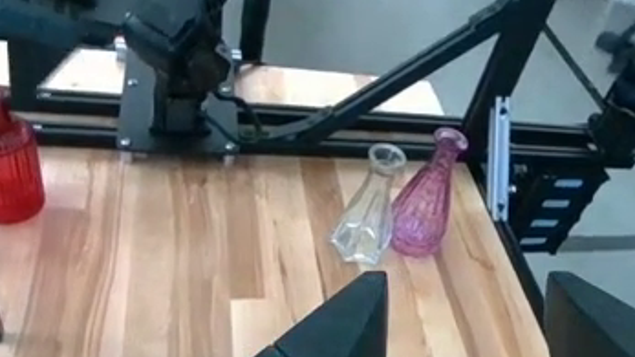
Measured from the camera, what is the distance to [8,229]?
596 mm

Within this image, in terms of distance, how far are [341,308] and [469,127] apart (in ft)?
2.303

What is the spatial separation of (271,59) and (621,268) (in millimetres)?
1568

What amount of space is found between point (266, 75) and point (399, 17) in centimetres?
226.1

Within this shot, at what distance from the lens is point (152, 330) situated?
0.541m

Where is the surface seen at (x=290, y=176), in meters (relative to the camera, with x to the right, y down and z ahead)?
(-0.029, -0.002, 0.713)

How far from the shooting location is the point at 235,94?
0.794 m

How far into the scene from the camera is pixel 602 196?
2228mm

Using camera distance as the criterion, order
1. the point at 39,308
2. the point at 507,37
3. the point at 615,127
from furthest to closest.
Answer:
1. the point at 615,127
2. the point at 507,37
3. the point at 39,308

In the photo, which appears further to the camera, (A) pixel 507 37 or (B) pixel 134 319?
(A) pixel 507 37

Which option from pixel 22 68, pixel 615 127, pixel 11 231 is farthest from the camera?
pixel 615 127

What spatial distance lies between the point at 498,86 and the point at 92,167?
18.48 inches

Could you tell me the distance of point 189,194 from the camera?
66.6cm

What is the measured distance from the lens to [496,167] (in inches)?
28.69

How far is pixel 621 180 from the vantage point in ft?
7.673

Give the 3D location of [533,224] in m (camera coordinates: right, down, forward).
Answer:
(0.338, 0.072, 0.886)

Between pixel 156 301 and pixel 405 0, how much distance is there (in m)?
2.810

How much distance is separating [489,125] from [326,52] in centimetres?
192.1

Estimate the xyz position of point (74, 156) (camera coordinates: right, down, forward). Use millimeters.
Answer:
(-252, -22, 679)

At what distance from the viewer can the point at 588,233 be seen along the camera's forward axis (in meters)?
2.051

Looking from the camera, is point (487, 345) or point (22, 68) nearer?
point (22, 68)

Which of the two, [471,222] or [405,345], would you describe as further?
[471,222]

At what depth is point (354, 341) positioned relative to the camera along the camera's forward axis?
7.5 centimetres
